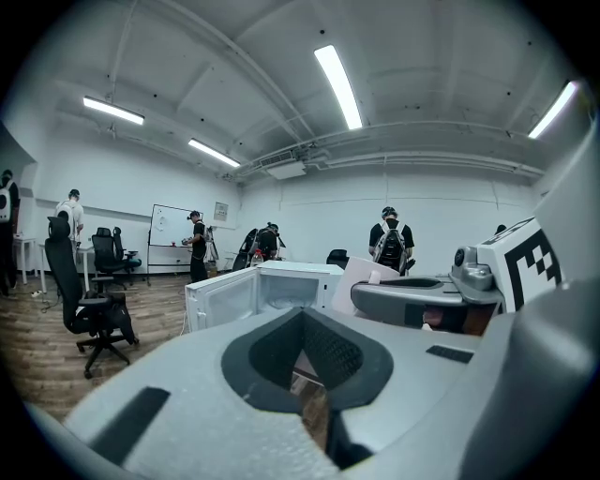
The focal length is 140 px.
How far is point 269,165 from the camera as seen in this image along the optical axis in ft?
10.07

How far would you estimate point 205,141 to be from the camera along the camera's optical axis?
7.915 feet

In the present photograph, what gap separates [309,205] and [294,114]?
2001 mm

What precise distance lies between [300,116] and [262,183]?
255.9 centimetres

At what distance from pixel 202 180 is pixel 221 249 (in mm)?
2204

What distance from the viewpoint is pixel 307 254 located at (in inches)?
131.88

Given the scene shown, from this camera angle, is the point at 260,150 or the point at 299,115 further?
the point at 260,150

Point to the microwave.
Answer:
[280,287]

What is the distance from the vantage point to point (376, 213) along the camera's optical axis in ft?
8.69

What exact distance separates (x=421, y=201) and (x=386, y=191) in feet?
2.36

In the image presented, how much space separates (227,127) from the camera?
2394mm

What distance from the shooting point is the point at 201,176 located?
11.143ft

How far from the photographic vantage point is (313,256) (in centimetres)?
327.2

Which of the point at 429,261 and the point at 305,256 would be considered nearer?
the point at 429,261

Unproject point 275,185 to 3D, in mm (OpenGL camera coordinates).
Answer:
(-749, 1593, -4012)

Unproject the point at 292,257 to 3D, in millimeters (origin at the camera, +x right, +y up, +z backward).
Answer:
(-188, -473, -3545)

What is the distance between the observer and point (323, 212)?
3.22 metres

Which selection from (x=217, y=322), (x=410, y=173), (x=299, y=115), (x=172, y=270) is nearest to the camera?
(x=217, y=322)
